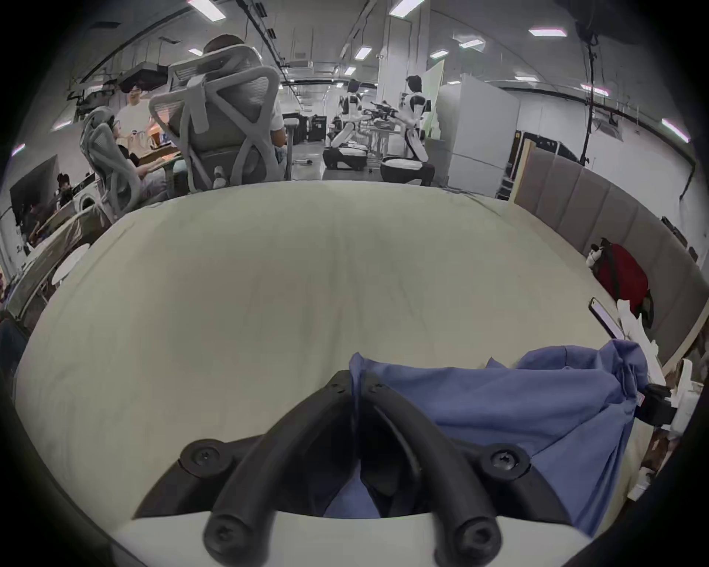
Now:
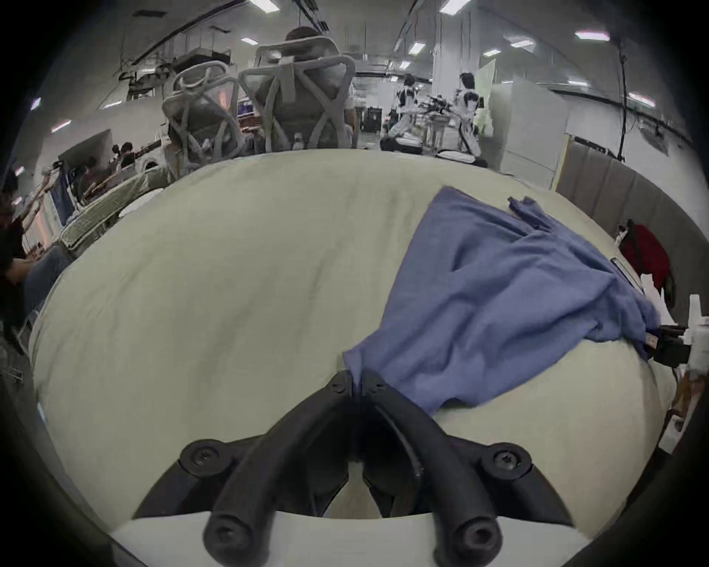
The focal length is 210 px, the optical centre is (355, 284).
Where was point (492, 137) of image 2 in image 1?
[439, 140]
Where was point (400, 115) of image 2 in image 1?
[343, 124]
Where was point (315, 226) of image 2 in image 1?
[195, 409]
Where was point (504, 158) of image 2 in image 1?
[452, 161]
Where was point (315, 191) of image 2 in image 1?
[202, 304]
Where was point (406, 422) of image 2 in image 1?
on the gripper
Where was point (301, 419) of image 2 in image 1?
on the gripper
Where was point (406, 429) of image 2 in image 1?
on the gripper
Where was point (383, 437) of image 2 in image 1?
on the gripper
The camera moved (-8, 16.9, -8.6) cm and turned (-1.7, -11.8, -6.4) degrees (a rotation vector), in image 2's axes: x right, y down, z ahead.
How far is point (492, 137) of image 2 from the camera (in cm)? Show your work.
In image 1: (439, 140)
Lens distortion: too large to triangulate
Estimated depth ≈ 221.5 cm
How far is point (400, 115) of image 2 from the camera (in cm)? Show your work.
In image 1: (343, 124)
Lens distortion: too large to triangulate
Estimated depth ≈ 264.3 cm
